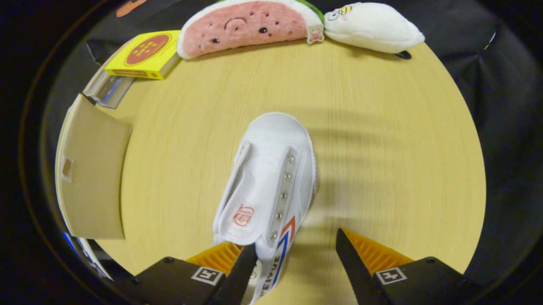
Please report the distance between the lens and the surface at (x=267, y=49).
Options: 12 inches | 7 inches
12 inches
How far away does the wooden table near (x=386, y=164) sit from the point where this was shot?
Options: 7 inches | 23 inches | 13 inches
7 inches
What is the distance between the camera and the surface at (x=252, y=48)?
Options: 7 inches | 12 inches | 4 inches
12 inches
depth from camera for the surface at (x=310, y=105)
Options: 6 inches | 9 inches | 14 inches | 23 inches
9 inches
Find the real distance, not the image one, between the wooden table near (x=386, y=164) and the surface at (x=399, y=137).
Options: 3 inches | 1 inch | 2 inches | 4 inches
2 inches
